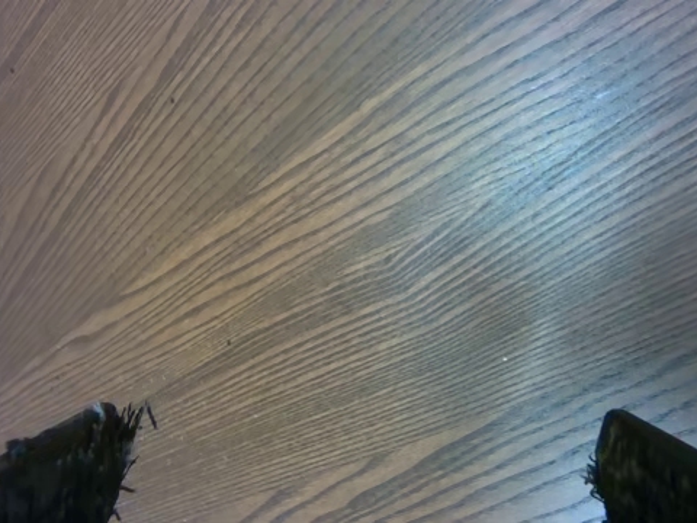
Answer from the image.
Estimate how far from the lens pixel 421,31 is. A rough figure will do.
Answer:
I'd say 0.22 m.
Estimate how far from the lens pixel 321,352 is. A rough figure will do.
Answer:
I'd say 0.26 m.
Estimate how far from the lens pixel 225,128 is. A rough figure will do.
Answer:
I'd say 0.28 m.
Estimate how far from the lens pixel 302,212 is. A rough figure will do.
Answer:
I'd say 0.26 m.
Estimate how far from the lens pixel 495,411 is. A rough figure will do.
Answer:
I'd say 0.22 m.
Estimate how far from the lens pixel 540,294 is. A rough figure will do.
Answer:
I'd say 0.21 m.
